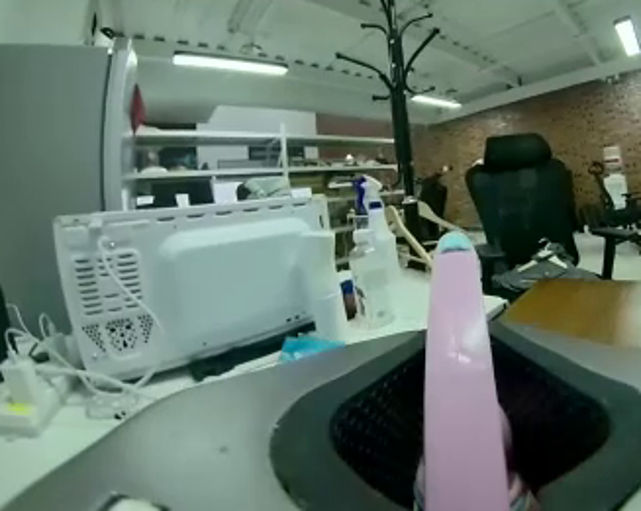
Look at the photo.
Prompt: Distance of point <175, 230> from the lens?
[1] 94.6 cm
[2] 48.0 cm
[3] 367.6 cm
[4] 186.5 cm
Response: 2

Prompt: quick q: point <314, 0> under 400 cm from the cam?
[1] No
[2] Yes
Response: 2

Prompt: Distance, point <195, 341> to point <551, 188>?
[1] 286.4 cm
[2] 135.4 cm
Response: 2

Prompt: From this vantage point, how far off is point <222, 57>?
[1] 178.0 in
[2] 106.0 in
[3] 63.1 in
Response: 2

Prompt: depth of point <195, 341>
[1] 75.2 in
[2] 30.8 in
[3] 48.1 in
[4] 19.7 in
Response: 4

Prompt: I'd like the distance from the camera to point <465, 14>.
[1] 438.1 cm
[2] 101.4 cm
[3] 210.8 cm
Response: 3

